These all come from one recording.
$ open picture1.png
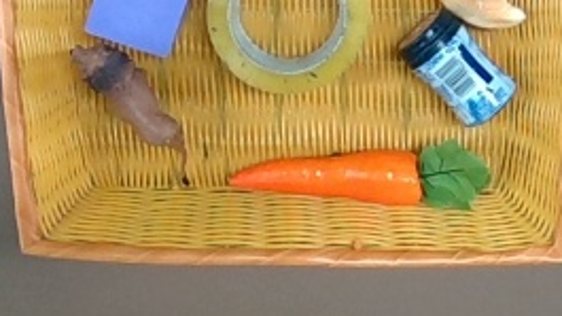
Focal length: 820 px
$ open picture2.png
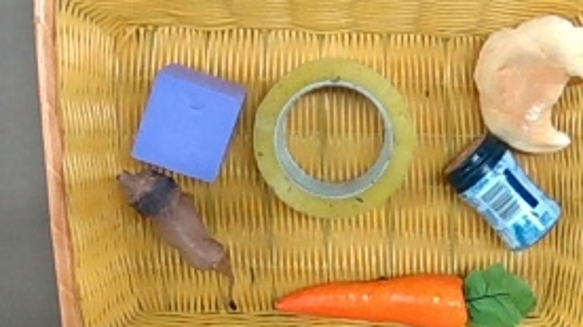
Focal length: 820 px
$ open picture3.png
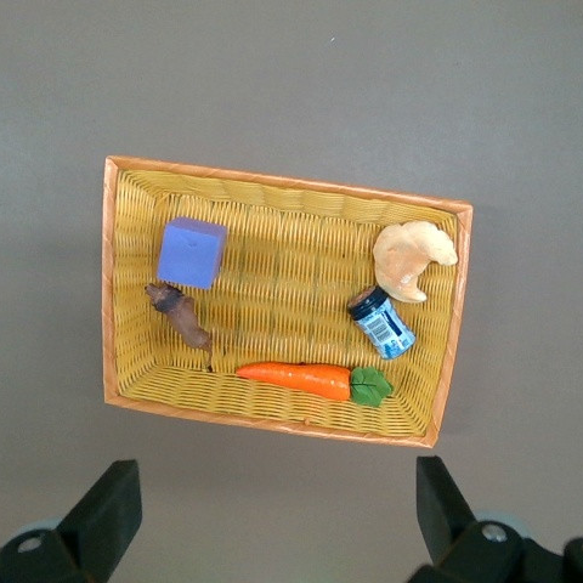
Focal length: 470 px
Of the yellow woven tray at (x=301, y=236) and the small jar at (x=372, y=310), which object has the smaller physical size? The small jar
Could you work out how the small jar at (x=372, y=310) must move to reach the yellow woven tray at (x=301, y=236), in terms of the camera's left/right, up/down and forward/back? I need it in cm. Left: 8.1cm; up: 8.7cm; forward: 2.3cm
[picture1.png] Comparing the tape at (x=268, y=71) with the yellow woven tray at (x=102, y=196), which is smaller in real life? The tape
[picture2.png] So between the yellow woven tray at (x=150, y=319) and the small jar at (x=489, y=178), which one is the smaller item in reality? The small jar
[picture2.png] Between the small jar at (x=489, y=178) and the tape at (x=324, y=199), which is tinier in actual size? The small jar
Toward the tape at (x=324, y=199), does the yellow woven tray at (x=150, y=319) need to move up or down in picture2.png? Up
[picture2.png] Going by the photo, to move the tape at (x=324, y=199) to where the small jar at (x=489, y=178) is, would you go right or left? Right
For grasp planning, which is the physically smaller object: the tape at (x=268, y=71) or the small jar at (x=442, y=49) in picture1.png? The small jar
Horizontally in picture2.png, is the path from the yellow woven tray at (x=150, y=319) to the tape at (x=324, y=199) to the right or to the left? Right
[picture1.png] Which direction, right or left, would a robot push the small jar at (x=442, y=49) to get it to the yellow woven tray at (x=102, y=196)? Left
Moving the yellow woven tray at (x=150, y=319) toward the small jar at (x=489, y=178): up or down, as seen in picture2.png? Up
